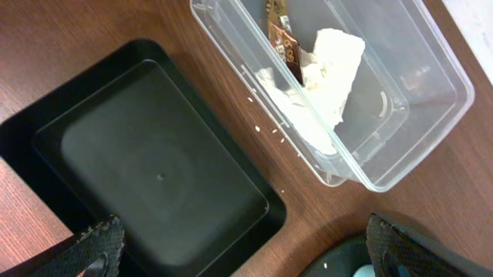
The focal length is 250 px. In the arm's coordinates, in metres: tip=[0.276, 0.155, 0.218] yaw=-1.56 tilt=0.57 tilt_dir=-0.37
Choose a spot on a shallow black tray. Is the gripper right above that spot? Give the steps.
Shallow black tray: at (120, 148)
Where the gripper would land: (204, 177)
Gap right in the picture ~ -0.100 m
Gap up in the picture ~ 0.035 m
Picture right, in the arm's axes = (cos(yaw), sin(yaw)) = (cos(-1.56), sin(-1.56)) = (0.011, -1.000)
Picture up, in the arm's axes = (-sin(yaw), cos(yaw)) = (1.000, 0.011)
Move = gap right * picture right + gap up * picture up = -0.100 * (0.011, -1.000) + 0.035 * (1.000, 0.011) = (0.034, 0.100) m
New position = tip + move = (0.276, 0.155) + (0.034, 0.100) = (0.310, 0.255) m
Distance to move = sqrt(0.034**2 + 0.100**2) = 0.106 m
Lined up (within 0.02 m)? 0.106 >= 0.02, so no
